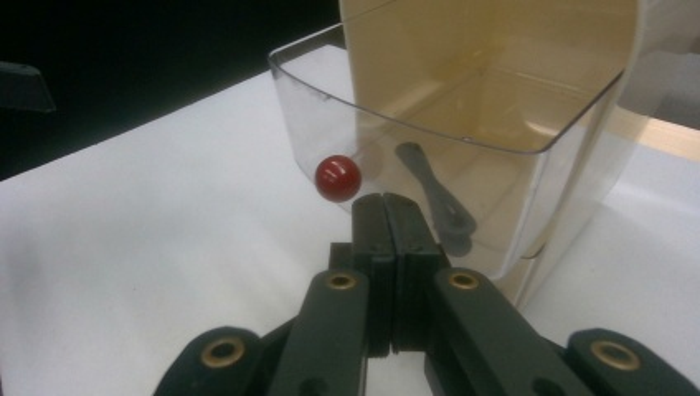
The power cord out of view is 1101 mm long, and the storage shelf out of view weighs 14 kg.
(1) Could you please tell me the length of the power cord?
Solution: It is 1101 mm long.
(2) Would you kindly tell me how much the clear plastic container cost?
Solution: Sorry, the photo can't show its price.
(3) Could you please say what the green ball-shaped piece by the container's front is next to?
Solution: It's actually red, and it's by the clear container wall.
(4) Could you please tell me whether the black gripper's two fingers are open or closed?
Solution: They are closed together.
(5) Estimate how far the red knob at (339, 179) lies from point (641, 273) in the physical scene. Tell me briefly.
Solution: I'd say 23.9 centimeters.
